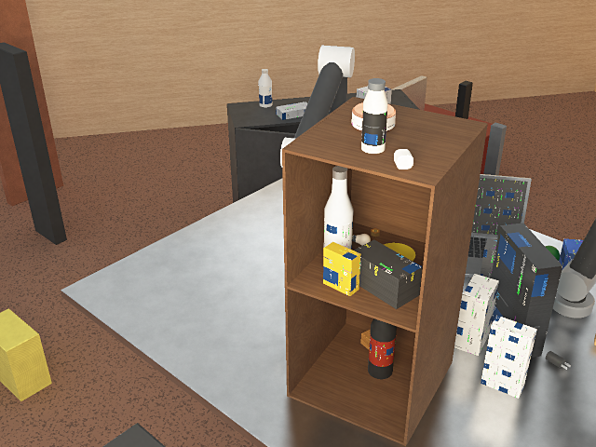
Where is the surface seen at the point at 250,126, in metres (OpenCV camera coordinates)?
(-0.213, -0.431, 3.074)

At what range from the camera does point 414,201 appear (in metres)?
1.541

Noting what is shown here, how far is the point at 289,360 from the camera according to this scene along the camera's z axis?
155.3cm

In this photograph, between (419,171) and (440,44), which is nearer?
(419,171)

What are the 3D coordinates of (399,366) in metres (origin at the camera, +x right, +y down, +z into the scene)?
(0.245, 0.347, 1.684)

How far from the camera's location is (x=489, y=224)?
84.69 inches

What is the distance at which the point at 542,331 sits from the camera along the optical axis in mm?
1676

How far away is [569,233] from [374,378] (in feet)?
8.683

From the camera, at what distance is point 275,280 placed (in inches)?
78.55

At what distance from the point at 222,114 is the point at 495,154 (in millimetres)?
2615

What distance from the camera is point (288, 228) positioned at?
137.5 centimetres

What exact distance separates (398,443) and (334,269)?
16.28 inches

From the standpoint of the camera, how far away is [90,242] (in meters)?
3.851

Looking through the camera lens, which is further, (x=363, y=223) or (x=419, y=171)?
(x=363, y=223)

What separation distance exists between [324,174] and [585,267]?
78.1 cm

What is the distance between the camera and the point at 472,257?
206.9 cm

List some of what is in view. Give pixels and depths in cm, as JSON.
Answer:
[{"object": "charger", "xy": [403, 159], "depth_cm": 119.3}]

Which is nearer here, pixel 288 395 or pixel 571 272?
pixel 288 395
